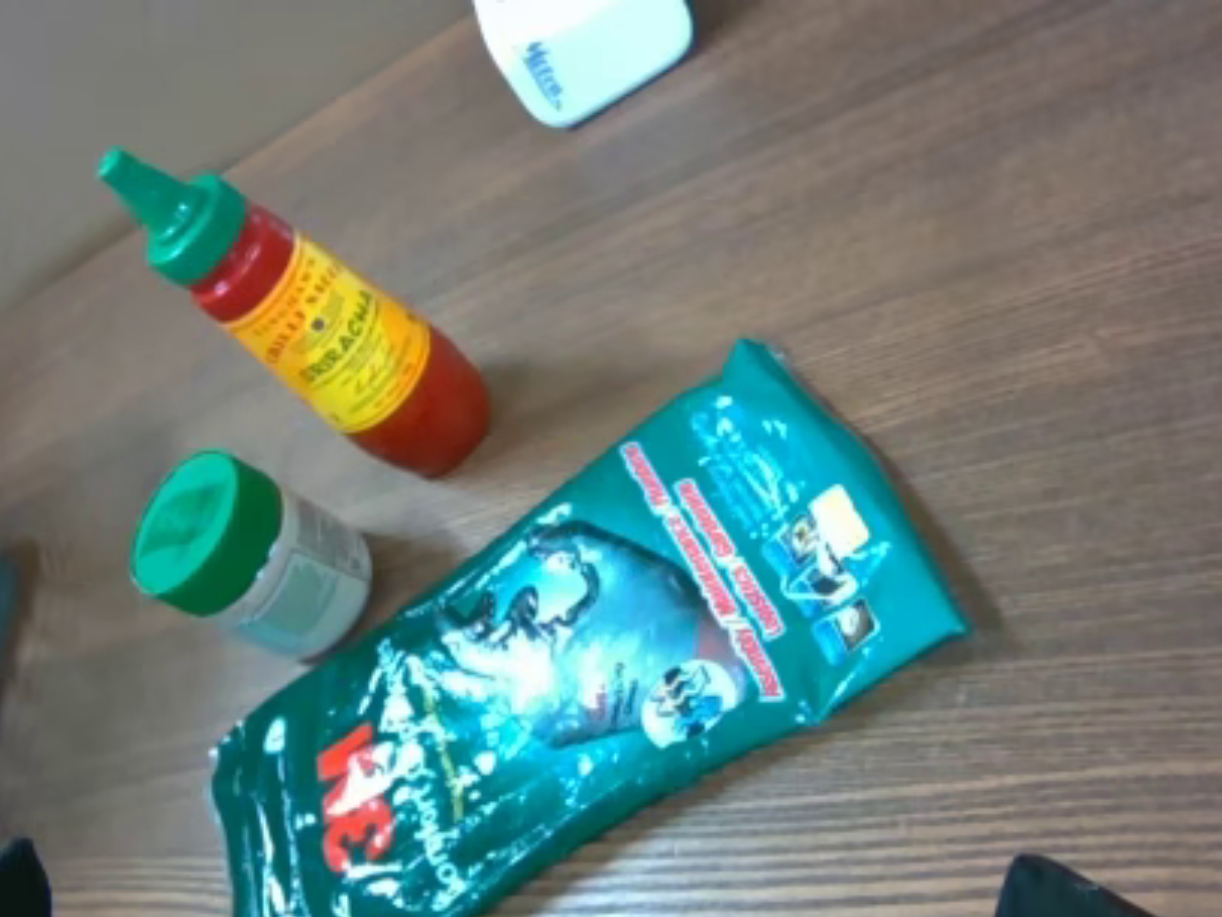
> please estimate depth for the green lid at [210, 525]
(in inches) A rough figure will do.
15 inches
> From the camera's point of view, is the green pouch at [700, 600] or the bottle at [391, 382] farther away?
the bottle
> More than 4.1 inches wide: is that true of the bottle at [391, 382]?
no
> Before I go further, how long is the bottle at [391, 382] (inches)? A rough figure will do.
7 inches
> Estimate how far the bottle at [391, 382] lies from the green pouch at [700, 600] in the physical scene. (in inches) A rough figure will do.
6 inches
